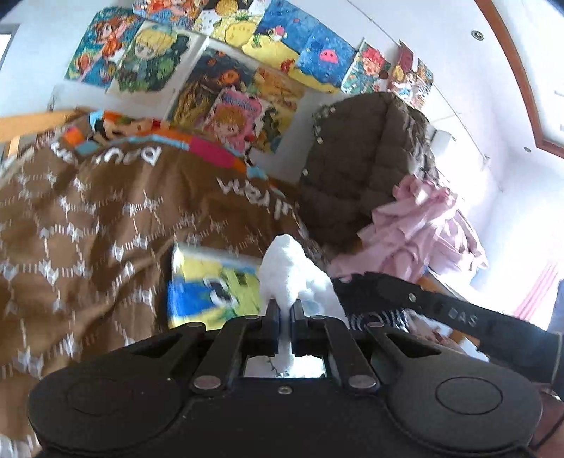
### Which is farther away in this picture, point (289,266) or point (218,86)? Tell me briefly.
Between point (218,86) and point (289,266), the one that lies farther from the camera is point (218,86).

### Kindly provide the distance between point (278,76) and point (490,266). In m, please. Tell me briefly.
Measured point to point, point (278,76) and point (490,266) are 2.762 m apart.

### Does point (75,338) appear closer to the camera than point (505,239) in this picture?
Yes.

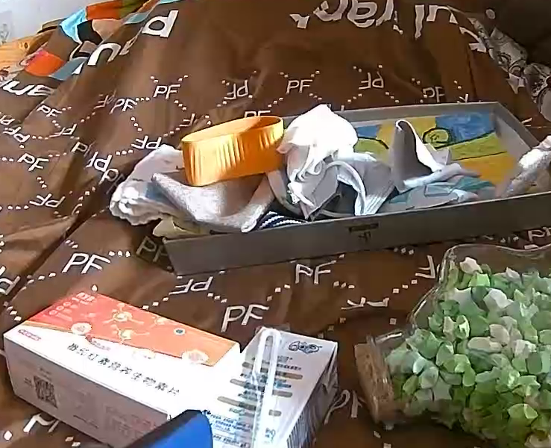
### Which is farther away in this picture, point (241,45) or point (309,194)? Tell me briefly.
Between point (309,194) and point (241,45), the one that lies farther from the camera is point (241,45).

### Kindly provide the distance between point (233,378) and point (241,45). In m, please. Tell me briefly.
Measured point to point, point (233,378) and point (241,45) are 0.585 m apart.

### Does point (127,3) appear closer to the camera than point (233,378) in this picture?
No.

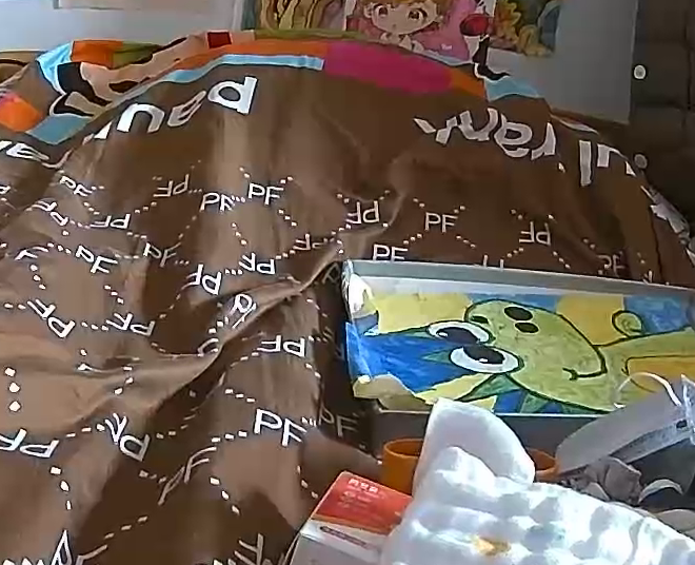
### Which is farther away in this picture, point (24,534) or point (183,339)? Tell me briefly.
Between point (183,339) and point (24,534), the one that lies farther from the camera is point (183,339).

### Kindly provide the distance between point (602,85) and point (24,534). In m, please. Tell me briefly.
Measured point to point, point (602,85) and point (24,534) are 1.292 m apart.

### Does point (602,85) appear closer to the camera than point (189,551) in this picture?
No.

